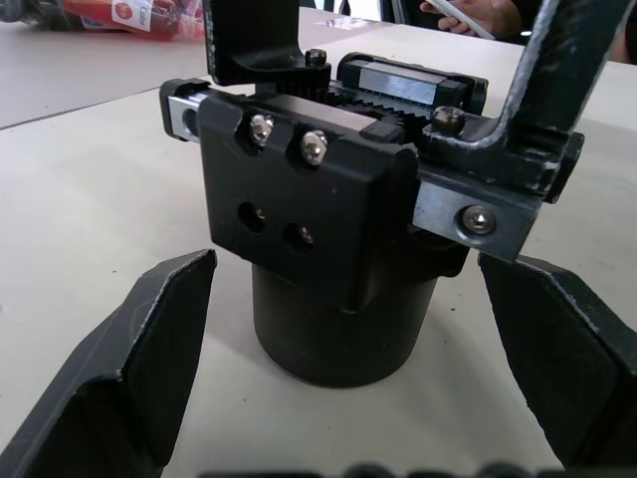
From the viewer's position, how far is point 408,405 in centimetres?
9.8

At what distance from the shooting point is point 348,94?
89 millimetres

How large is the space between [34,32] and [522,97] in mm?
496

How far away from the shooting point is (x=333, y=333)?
0.279 ft

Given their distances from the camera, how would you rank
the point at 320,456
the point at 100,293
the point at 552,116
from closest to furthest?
the point at 552,116, the point at 320,456, the point at 100,293

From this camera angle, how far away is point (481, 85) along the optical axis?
81 millimetres

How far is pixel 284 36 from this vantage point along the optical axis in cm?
8.8

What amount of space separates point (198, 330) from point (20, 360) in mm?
52

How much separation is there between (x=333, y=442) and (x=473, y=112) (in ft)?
0.261

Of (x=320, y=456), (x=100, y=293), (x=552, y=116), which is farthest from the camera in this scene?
(x=100, y=293)

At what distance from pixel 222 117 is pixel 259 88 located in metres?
0.027

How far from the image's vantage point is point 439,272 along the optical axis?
0.242 feet

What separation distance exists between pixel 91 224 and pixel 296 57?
0.338 feet

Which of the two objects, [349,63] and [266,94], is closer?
[266,94]

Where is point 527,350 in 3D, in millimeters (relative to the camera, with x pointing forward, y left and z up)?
(79, -43, -23)

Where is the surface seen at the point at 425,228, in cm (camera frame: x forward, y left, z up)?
(6.3, -1.7, 0.1)

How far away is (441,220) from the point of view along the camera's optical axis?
6.1 cm

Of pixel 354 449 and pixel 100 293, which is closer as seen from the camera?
pixel 354 449

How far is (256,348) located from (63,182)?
0.123m

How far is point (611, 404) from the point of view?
0.190 feet

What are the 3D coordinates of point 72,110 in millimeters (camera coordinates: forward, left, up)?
(238, 150, 77)

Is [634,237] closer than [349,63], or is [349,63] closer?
[349,63]

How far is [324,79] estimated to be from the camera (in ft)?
0.298
